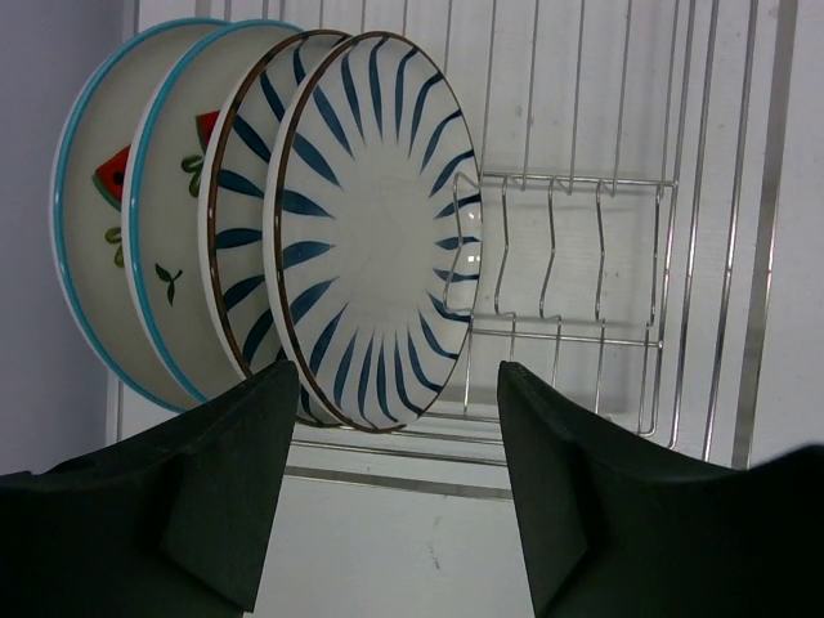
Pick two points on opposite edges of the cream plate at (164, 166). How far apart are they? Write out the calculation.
True size ≈ 14.3 cm
Opposite edges: (166, 366), (224, 28)
Size in pixels = √((224 - 166)² + (366 - 28)²) = 343 px
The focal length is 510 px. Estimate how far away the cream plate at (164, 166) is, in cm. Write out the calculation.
Distance = focal length · true size / size in pixels = 510 · 14.3 / 343 = 21.3 cm
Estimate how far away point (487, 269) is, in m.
0.37
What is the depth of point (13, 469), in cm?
36.1
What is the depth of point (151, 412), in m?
0.41
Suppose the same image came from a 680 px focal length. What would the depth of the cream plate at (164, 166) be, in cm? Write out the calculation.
Distance = focal length · true size / size in pixels = 680 · 14.3 / 343 = 28.3 cm
